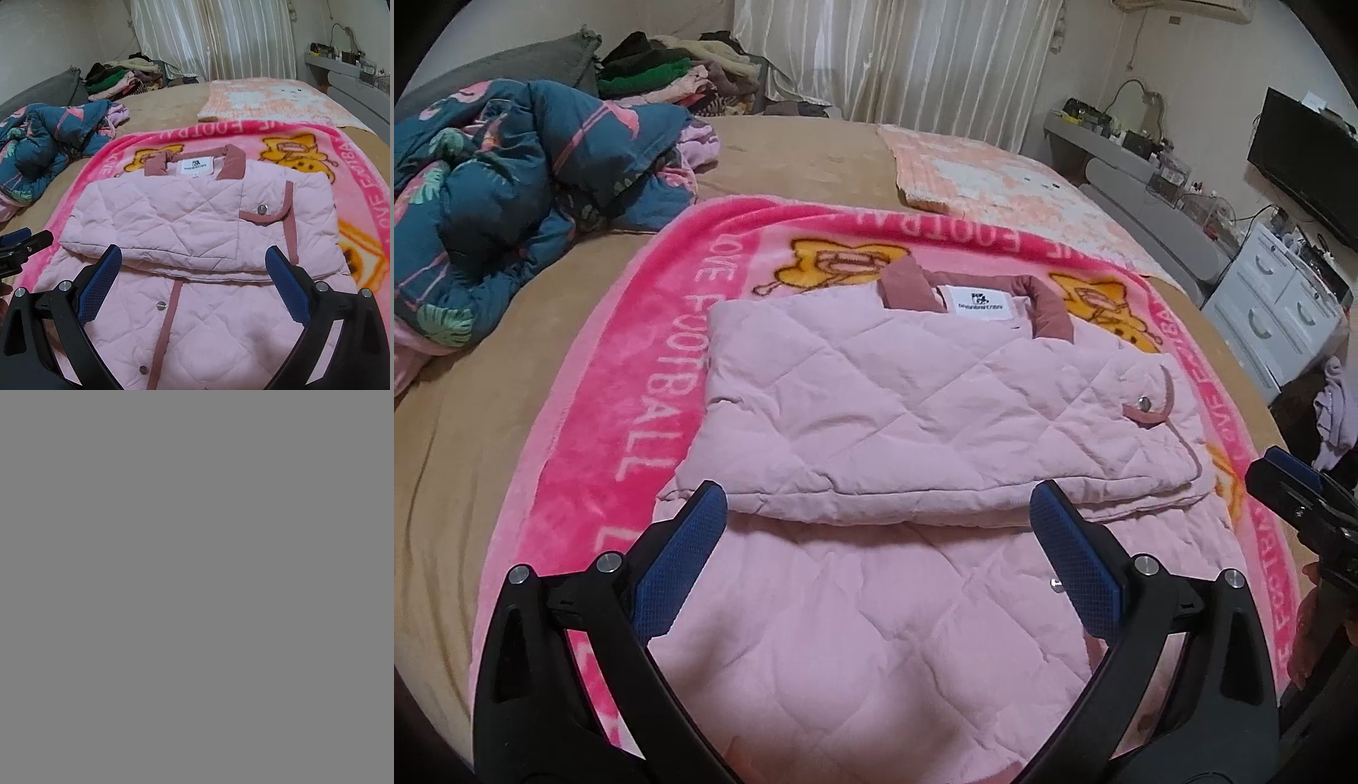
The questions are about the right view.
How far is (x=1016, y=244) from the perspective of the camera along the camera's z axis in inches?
21.08

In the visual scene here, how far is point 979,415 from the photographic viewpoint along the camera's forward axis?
23.8 centimetres

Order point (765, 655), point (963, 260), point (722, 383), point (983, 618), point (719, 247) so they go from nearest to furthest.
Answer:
point (765, 655) → point (983, 618) → point (722, 383) → point (719, 247) → point (963, 260)

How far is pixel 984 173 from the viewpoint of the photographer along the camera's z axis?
0.941 meters

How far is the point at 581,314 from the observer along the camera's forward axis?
36.0 cm

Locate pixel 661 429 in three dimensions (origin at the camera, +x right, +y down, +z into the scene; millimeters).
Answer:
(-182, 39, 277)

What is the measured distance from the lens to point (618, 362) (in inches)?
12.39

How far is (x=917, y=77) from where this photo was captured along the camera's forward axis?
180.9cm

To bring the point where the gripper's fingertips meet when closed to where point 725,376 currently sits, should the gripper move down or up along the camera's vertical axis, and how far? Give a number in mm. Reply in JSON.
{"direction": "up", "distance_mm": 40}

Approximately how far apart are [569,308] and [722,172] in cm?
51.6

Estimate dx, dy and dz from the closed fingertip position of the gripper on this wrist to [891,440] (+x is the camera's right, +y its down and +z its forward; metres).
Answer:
(0.010, -0.001, 0.088)

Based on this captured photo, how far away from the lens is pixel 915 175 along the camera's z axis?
796mm

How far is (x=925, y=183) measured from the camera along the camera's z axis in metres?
0.764

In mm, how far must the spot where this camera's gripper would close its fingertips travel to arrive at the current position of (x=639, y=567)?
86

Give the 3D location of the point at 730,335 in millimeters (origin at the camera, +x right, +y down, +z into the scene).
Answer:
(-109, -36, 264)

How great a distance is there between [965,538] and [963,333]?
15.5cm

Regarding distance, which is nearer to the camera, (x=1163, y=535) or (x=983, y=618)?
(x=983, y=618)

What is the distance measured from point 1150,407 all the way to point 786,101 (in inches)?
95.20

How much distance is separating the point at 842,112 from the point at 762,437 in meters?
2.464

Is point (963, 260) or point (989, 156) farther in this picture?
point (989, 156)

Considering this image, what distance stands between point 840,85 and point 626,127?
2.047 meters

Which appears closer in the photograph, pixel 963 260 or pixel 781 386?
pixel 781 386

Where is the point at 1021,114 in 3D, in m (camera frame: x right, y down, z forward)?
(1.030, -1.908, 1.968)

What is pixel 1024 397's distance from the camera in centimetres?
25.4

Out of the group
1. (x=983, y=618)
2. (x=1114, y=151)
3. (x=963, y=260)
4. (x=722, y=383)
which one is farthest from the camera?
(x=1114, y=151)

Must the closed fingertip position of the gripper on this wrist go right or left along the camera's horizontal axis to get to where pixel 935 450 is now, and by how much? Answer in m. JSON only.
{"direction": "right", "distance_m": 0.036}

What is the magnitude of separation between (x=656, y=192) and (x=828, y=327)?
0.504 meters
